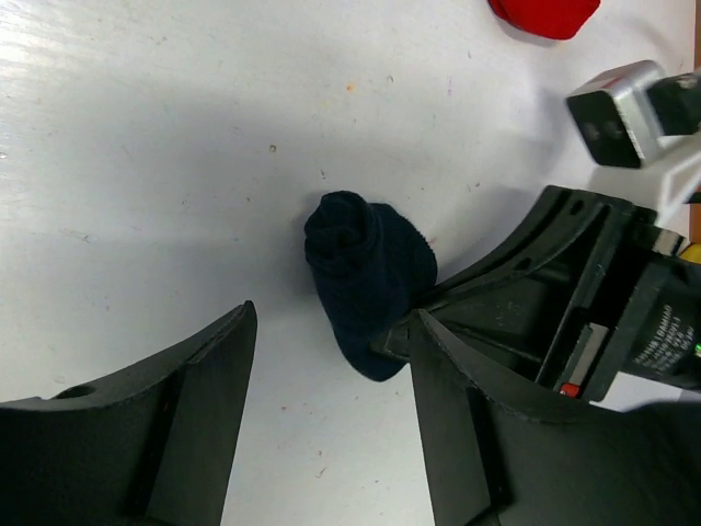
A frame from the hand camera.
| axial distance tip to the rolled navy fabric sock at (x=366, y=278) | 2.7 centimetres |
